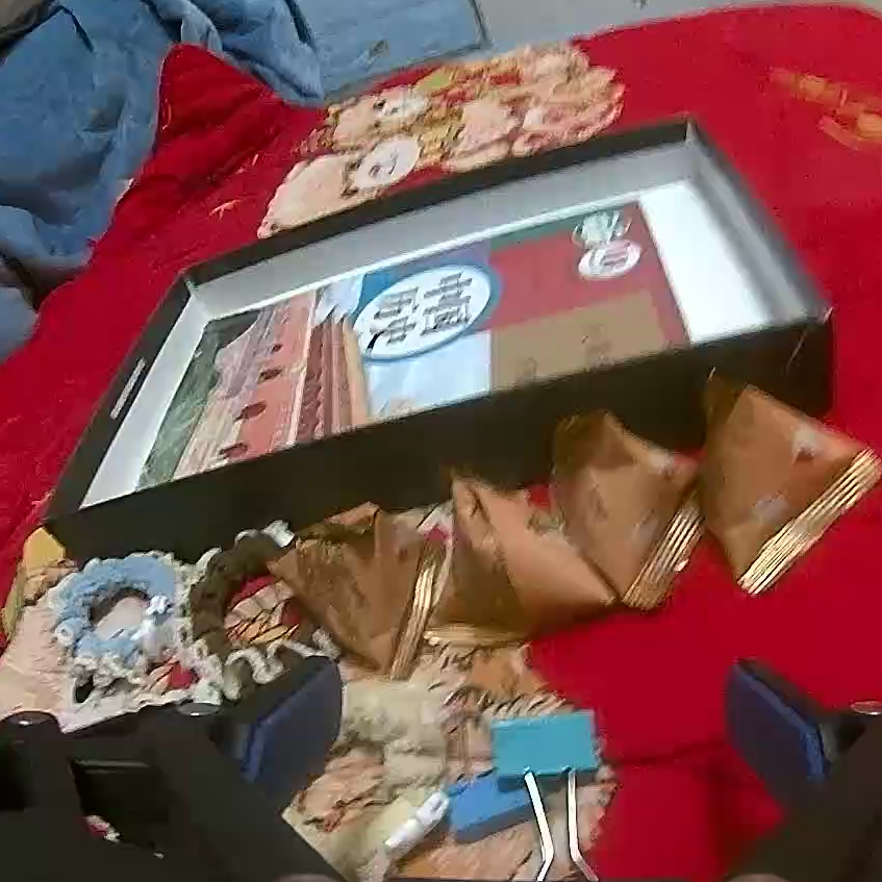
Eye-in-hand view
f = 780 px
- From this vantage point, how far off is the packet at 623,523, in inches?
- I'd estimate 8.7 in.
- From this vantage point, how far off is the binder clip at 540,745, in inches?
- I'd estimate 7.4 in.
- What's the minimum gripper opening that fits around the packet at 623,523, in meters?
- Something like 0.048 m.
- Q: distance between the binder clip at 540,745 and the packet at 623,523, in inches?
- Estimated: 2.6 in.
